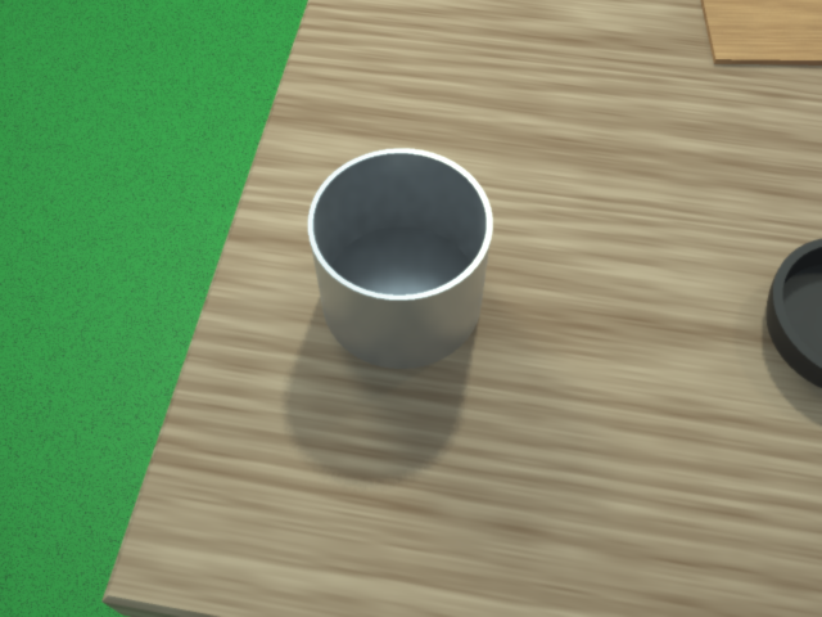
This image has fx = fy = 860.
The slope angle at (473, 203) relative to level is 90°.
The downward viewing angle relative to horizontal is 60°.
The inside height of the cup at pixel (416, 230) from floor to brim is 45 mm.
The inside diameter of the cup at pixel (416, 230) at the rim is 59 mm.
